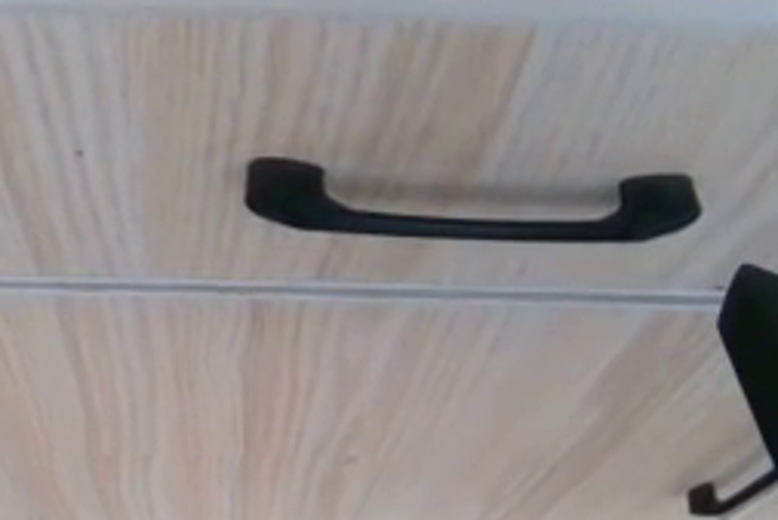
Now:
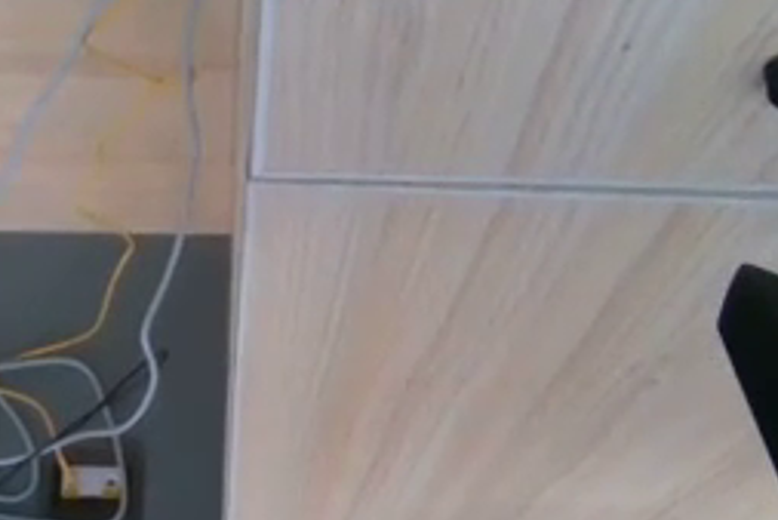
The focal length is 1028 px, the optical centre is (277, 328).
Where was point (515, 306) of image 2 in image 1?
[147, 391]
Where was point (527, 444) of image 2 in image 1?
[261, 512]
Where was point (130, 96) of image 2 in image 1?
out of view
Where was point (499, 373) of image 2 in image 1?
[180, 451]
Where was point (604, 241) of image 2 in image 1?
[198, 333]
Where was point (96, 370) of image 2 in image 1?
out of view
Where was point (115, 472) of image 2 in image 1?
out of view
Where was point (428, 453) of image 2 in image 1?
out of view
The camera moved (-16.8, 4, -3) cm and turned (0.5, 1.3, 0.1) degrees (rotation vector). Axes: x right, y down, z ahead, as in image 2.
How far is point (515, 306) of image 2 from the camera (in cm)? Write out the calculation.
In image 1: (147, 391)
Lens distortion: small
Without the rotation = (147, 391) rotated by (-0.5, -1.3, -0.1) degrees = (123, 400)
Parallax in x = 123 − 515 = -392 px
Pixels from centre = 123 − 277 = -154 px
Depth = (focal length × move right − pixels from centre × move ahead) / parallax = (1028 × (-16.8) − (-154) × (-3)) / (-392) = (-17270.4 − 462) / (-392) = -17732.4 / (-392) = 45.2 cm
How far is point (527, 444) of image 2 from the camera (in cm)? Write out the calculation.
In image 1: (261, 512)
Lens distortion: small
Without the rotation = (261, 512) rotated by (-0.5, -1.3, -0.1) degrees = (238, 521)
Parallax in x = 238 − 527 = -289 px
Pixels from centre = 238 − 277 = -39 px
Depth = (focal length × move right − pixels from centre × move ahead) / parallax = (1028 × (-16.8) − (-39) × (-3)) / (-289) = (-17270.4 − 117) / (-289) = -17387.4 / (-289) = 60.2 cm
